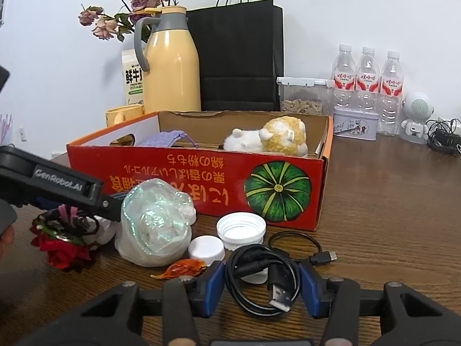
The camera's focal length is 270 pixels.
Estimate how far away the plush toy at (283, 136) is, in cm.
32.7
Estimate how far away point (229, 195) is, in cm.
24.7
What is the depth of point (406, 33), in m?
0.521
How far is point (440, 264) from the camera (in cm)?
19.5
